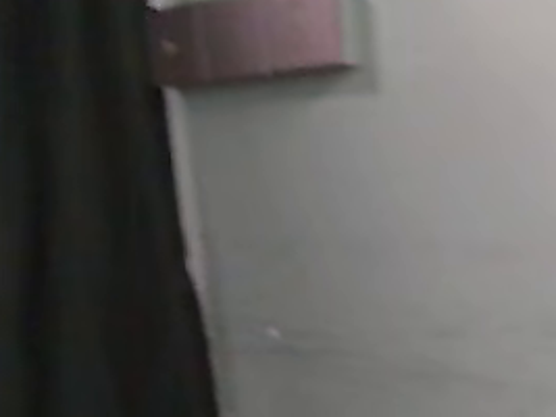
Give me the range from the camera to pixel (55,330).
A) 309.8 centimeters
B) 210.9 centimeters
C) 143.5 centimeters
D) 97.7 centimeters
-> D
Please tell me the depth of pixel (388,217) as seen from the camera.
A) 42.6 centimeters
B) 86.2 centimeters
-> B
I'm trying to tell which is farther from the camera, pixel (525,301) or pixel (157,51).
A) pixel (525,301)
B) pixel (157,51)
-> B
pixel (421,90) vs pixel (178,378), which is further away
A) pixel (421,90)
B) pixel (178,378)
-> B
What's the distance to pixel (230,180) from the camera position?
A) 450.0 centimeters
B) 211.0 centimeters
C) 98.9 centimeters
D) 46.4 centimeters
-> C
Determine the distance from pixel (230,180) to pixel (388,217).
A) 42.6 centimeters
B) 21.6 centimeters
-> B
